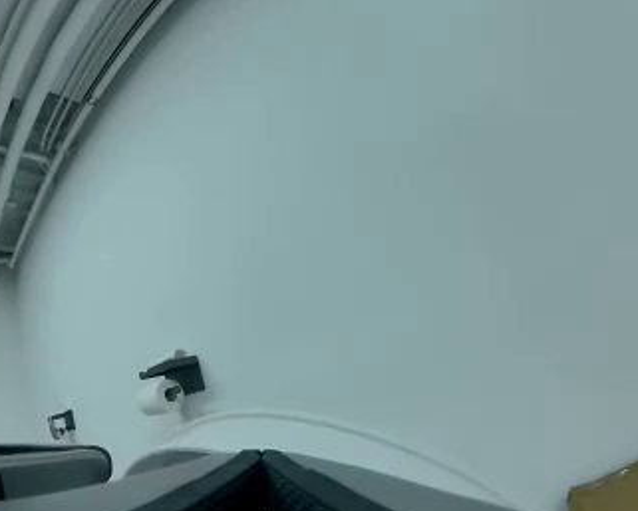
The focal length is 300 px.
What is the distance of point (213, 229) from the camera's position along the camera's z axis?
2.452ft

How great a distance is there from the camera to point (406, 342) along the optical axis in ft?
1.663

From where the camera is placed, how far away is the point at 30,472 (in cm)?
7.5

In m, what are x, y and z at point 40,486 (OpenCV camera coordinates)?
(-0.128, 0.107, 0.076)

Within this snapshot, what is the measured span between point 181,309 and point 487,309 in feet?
2.379

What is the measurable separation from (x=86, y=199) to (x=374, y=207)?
1354mm

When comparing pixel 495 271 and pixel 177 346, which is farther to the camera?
pixel 177 346

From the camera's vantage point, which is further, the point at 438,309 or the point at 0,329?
the point at 0,329

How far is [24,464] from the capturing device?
7.5cm

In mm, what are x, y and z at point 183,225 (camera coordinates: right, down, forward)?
(-382, -94, 802)

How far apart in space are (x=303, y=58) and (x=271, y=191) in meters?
0.353

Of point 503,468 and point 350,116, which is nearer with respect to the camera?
point 503,468

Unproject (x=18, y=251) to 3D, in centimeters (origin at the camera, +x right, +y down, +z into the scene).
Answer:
(-241.5, -13.1, 171.7)

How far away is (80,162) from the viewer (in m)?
1.274

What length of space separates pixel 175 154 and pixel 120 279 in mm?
498

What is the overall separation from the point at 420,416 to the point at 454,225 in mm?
329

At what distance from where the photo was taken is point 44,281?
1384 mm

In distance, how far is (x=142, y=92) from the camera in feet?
3.450

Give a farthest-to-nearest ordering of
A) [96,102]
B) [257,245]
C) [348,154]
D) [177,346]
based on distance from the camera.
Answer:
[96,102], [177,346], [257,245], [348,154]

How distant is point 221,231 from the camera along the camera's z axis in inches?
28.83

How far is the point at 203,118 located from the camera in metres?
0.832

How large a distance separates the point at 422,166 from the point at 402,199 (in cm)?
7.1

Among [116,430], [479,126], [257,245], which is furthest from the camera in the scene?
[116,430]
